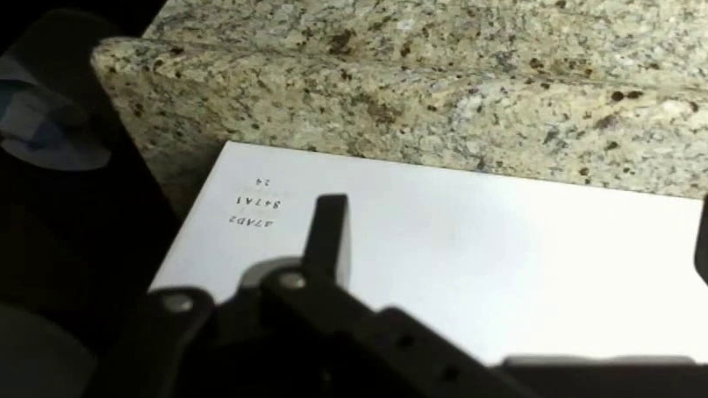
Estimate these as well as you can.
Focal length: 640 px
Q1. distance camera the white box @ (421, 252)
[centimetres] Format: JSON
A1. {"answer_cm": 46.0}

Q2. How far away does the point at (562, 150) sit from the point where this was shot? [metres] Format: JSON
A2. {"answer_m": 0.459}

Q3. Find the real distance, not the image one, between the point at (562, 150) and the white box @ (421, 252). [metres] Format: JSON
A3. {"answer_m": 0.128}

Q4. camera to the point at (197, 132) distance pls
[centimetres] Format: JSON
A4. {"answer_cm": 55.8}

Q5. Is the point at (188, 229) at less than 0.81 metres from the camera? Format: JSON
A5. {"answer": true}

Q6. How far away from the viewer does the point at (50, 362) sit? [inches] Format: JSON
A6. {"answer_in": 100.8}

